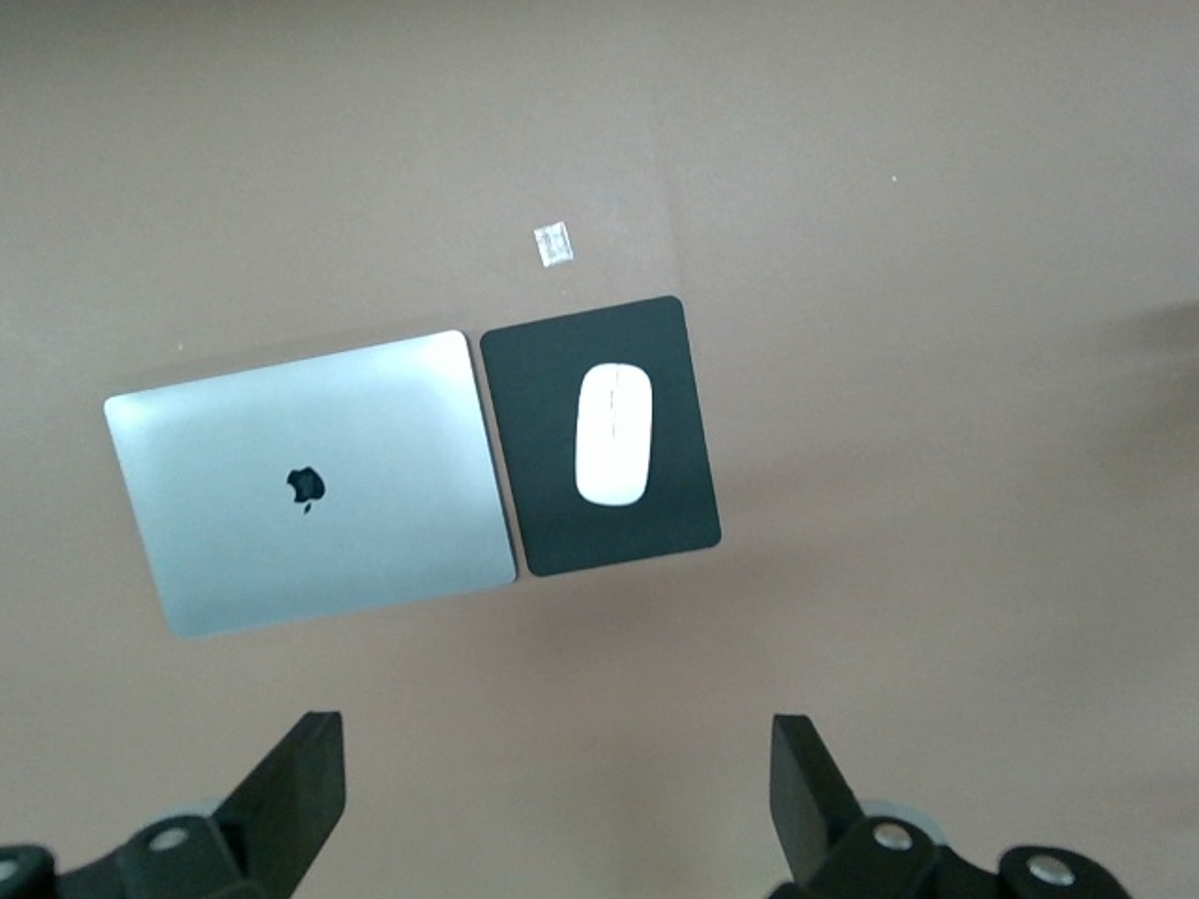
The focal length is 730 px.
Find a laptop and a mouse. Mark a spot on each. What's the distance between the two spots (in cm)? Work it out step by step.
Laptop: at (311, 482), depth ≈ 59.5 cm
Mouse: at (615, 431), depth ≈ 58.4 cm
Offset across the image ≈ 25.3 cm
Depth offset = 59.5 − 58.4 = 1.1 cm
Distance = √(offset across the image² + depth offset²) = √(25.3² + 1.1²) = 25.3 cm
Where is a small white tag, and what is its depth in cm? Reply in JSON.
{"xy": [553, 244], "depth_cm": 56.3}
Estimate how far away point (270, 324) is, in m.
0.579
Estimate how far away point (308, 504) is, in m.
0.599
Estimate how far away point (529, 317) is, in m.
0.573
